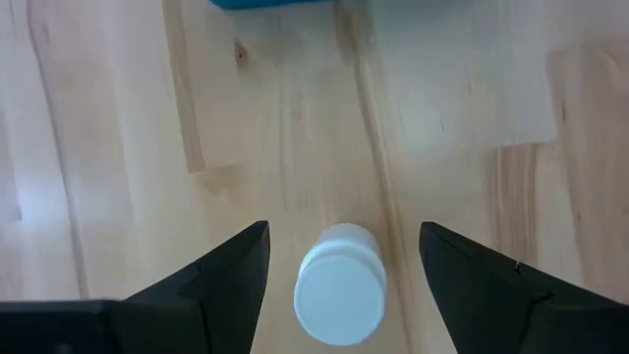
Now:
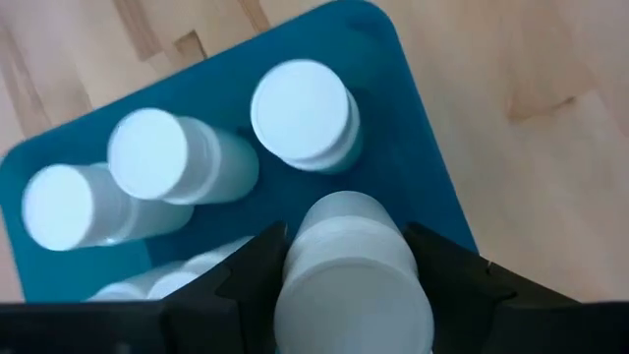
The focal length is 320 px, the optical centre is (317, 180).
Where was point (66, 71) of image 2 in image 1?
out of view
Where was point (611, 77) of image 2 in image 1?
out of view
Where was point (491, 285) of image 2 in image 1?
on the gripper
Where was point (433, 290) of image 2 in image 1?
on the gripper
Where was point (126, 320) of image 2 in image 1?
on the gripper
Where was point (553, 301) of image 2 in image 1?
on the gripper
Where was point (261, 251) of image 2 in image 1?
on the gripper
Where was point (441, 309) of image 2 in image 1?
on the gripper
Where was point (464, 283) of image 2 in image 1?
on the gripper
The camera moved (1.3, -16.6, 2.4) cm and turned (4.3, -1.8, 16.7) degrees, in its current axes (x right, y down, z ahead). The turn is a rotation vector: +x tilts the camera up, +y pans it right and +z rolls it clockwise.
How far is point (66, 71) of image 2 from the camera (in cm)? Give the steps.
Same point in image 1: out of view, so can't triangulate
Estimated depth ≈ 23.7 cm
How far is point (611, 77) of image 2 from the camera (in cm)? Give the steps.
Same point in image 1: out of view, so can't triangulate
Estimated depth ≈ 17.0 cm
